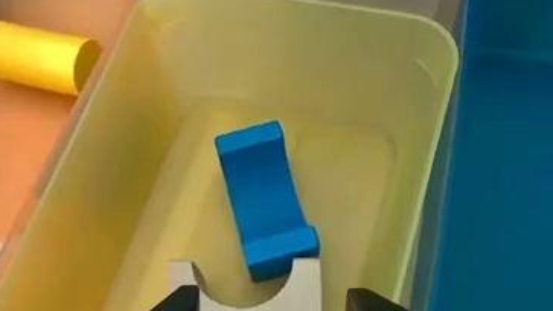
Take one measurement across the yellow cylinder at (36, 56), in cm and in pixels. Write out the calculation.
Physical size ≈ 3.0 cm
Endpoints: (30, 87), (42, 29)
Apparent size = √((42 − 30)² + (87 − 29)²) = 59 px
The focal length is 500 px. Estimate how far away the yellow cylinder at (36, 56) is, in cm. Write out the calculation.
Distance from the camera = focal length × physical size / apparent size = 500 × 3.0 / 59 = 25.4 cm
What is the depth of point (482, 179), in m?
0.222
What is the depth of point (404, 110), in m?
0.215
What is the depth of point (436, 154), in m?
0.173
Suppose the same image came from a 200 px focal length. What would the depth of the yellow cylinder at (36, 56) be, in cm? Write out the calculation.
Distance from the camera = focal length × physical size / apparent size = 200 × 3.0 / 59 = 10.2 cm
